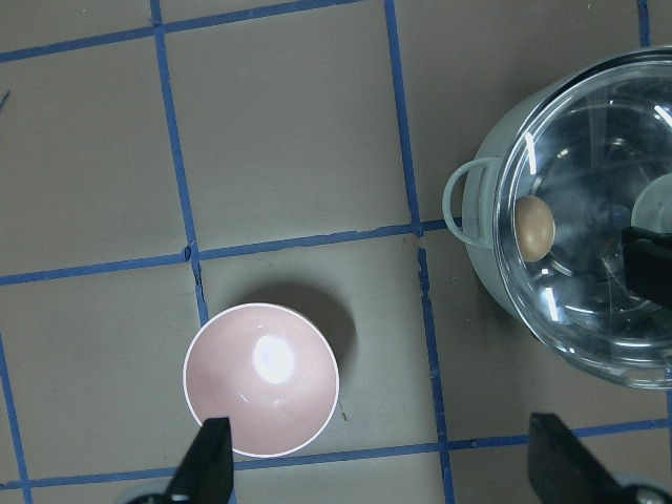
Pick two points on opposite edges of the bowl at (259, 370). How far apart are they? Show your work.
Real span ≈ 14.9 cm
Edges: (199, 330), (324, 426)
Span in pixels = √((324 - 199)² + (426 - 330)²) = 158 px
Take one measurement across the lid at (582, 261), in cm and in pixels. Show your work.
Real span ≈ 22.1 cm
Edges: (582, 72), (582, 366)
Span in pixels = 366 - 72 = 294 px
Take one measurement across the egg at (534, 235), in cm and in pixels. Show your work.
Real span ≈ 5.6 cm
Edges: (534, 196), (534, 260)
Span in pixels = 260 - 196 = 64 px
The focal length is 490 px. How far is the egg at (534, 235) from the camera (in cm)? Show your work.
Depth = focal length × real span / span in pixels = 490 × 5.6 / 64 = 42.9 cm
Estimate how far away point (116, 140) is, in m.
0.519
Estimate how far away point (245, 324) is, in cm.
50.6
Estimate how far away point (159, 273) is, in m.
0.530
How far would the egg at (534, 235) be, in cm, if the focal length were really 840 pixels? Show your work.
Depth = focal length × real span / span in pixels = 840 × 5.6 / 64 = 73.5 cm
